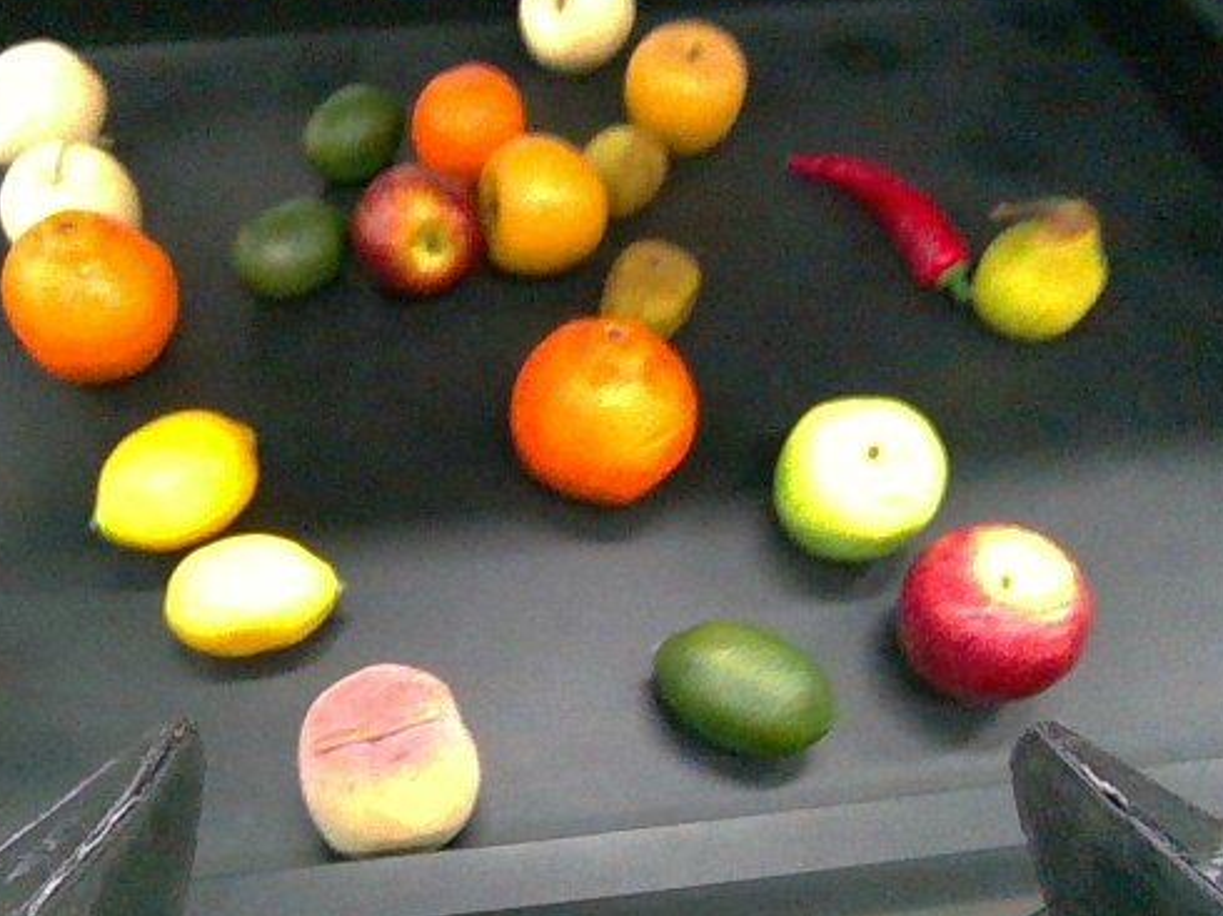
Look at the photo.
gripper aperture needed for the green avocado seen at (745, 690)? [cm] 5.6 centimeters
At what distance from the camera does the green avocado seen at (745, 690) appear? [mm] 414 millimeters
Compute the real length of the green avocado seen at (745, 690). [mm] 80 millimeters
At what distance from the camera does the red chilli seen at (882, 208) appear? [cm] 64.4 centimeters
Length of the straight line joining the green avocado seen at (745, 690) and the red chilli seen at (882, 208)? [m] 0.387 meters
